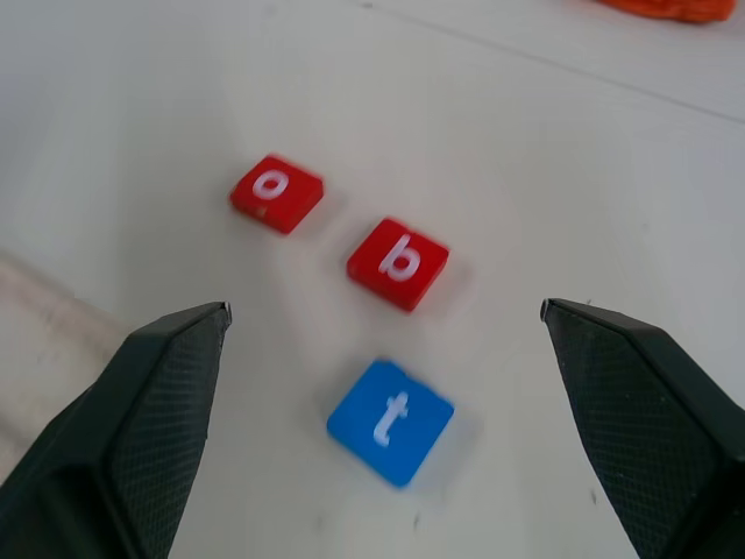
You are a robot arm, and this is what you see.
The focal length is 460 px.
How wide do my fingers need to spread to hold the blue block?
3.1 cm

